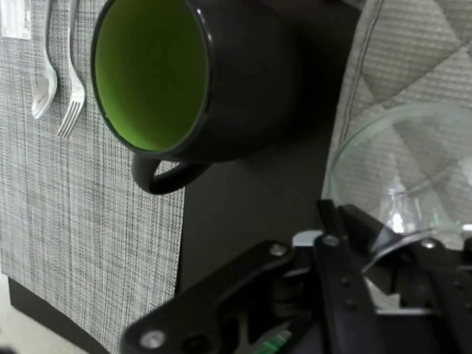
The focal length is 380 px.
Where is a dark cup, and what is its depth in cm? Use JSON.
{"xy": [195, 58], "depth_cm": 24.6}
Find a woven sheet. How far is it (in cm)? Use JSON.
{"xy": [92, 231], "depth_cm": 42.4}
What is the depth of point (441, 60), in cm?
21.3
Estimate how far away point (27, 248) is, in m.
0.507
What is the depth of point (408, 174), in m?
0.226
